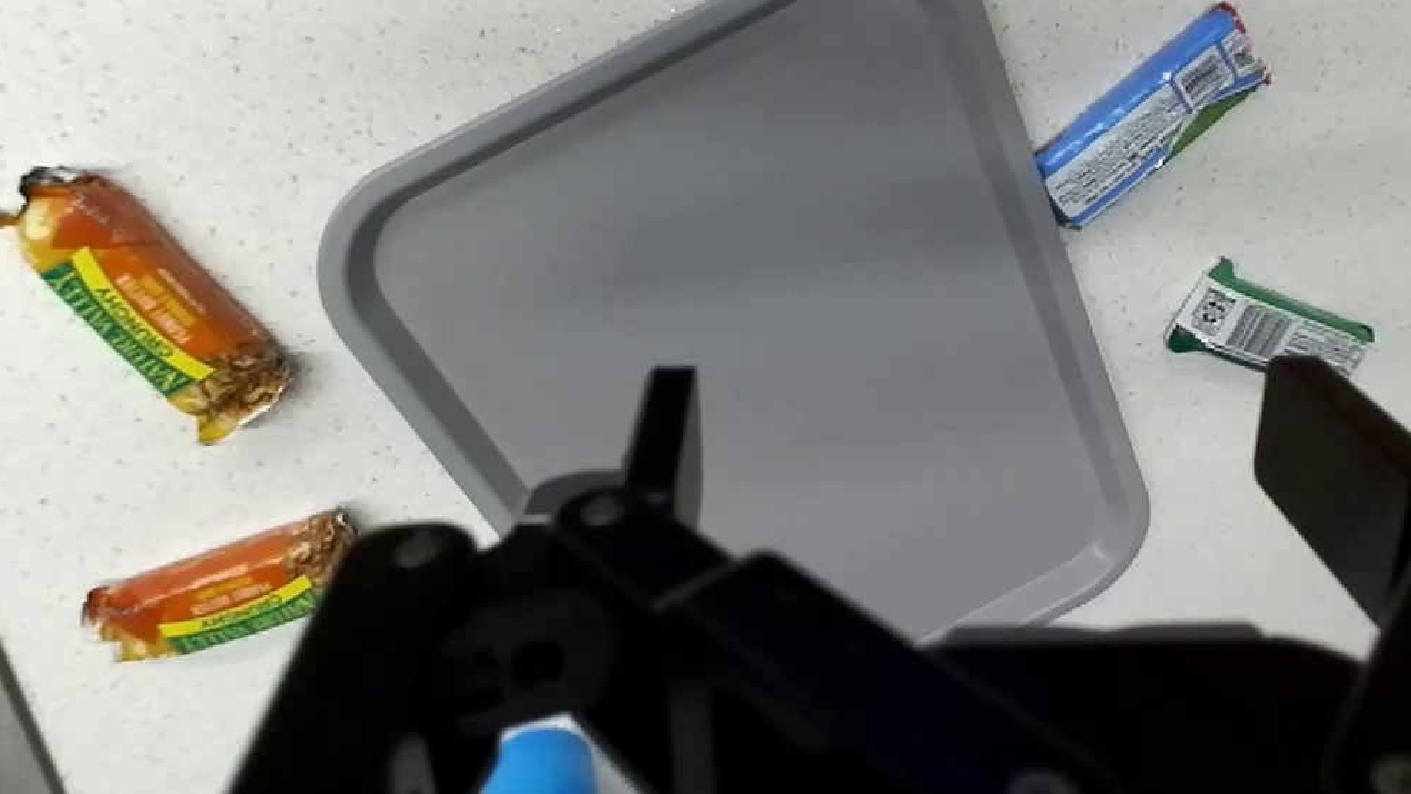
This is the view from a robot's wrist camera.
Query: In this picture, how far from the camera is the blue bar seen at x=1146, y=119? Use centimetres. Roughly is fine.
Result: Roughly 48cm.
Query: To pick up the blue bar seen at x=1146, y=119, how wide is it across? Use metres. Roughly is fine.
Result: Around 0.05m across.
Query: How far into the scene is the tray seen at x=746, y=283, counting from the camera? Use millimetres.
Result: It's roughly 490mm from the lens.
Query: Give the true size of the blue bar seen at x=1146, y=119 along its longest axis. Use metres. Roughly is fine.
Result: I'd guess 0.12m.
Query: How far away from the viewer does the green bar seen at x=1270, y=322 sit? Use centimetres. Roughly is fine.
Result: 55cm, roughly.
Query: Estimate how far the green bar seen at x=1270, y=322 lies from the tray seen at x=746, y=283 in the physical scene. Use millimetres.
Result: Estimated: 284mm.
